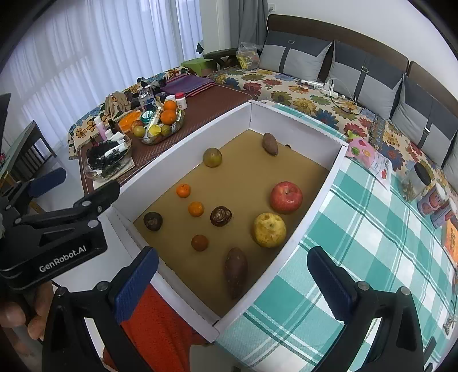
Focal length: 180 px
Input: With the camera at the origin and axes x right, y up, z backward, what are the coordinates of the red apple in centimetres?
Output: 10.7, -0.2, -33.2
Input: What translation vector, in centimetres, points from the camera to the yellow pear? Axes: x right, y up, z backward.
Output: 6.6, -6.0, -29.7
